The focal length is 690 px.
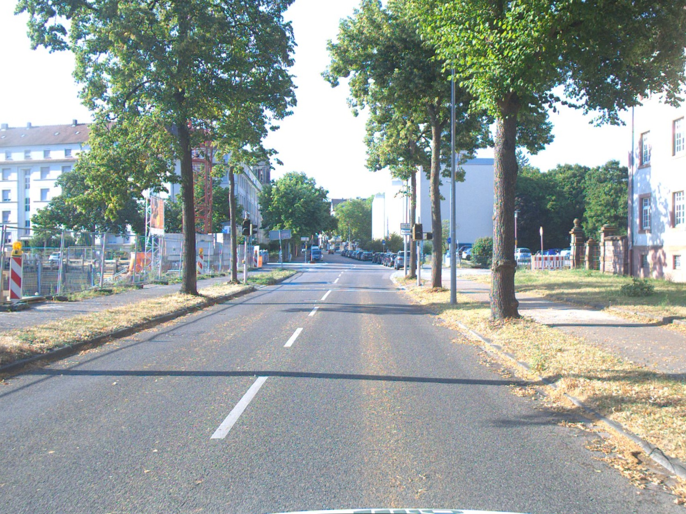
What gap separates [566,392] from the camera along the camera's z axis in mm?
7743

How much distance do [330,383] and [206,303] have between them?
13867 mm

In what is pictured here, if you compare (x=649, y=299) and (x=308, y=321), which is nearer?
(x=308, y=321)

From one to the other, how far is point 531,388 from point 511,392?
0.38m

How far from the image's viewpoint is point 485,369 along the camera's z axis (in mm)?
9513

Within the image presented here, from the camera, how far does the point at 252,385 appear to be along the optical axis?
8139 mm

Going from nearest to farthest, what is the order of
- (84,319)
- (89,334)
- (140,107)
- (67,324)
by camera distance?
(89,334) < (67,324) < (84,319) < (140,107)

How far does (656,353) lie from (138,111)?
56.6 ft

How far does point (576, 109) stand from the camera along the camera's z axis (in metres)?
16.7

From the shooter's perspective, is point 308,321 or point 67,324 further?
point 308,321

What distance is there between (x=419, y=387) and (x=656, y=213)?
1218 inches

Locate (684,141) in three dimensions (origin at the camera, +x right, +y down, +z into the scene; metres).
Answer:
(16.11, -5.19, 32.07)

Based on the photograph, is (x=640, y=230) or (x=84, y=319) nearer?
(x=84, y=319)

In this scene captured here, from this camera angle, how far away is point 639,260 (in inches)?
1444

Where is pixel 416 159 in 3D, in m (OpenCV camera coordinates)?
(4.07, -5.13, 37.86)

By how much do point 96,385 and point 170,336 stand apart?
15.9 ft

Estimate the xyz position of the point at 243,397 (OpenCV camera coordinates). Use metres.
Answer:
(-1.05, 1.43, 7.44)

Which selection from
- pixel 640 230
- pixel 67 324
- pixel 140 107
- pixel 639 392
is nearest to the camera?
pixel 639 392

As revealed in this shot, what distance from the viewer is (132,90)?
24910 millimetres

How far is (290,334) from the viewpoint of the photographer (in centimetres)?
1356

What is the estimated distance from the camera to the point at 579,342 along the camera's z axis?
11.2 m

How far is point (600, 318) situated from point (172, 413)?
38.3 feet

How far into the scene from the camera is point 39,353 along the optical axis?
34.5ft
